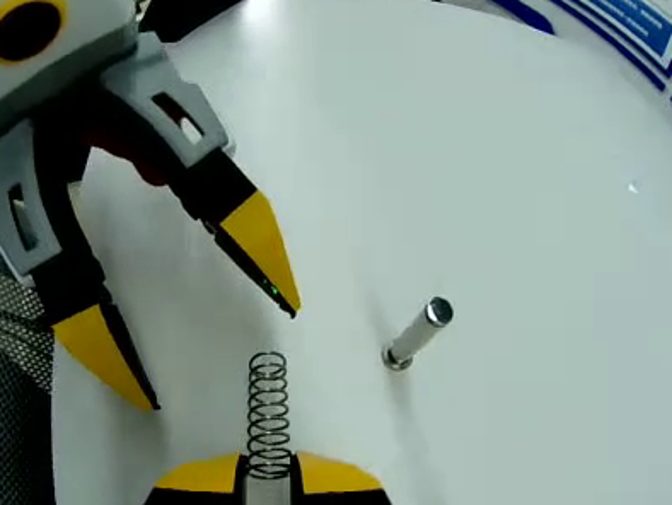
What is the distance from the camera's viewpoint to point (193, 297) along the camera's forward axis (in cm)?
18.6

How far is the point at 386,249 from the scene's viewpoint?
22.0 cm

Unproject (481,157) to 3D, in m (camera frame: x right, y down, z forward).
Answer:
(0.129, -0.083, 0.289)

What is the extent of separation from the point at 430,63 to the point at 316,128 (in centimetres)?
21.4

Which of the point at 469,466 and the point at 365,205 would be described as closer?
the point at 469,466

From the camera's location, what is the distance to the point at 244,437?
15.0 centimetres

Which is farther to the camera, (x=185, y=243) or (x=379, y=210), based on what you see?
(x=379, y=210)

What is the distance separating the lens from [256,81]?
31.5cm

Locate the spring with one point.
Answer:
[266, 405]

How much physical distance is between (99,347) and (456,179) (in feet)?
0.84

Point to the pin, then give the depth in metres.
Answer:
(418,333), 0.144 metres

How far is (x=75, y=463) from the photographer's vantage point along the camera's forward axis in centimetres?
12.3

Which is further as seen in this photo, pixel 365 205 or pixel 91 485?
pixel 365 205

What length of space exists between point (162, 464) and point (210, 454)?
25mm

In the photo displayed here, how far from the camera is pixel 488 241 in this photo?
237 millimetres

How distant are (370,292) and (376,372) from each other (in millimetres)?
46

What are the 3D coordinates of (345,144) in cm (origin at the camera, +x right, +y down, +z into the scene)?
(0.9, -8.4, 27.2)

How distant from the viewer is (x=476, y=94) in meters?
0.36

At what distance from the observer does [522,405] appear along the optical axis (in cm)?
17.6
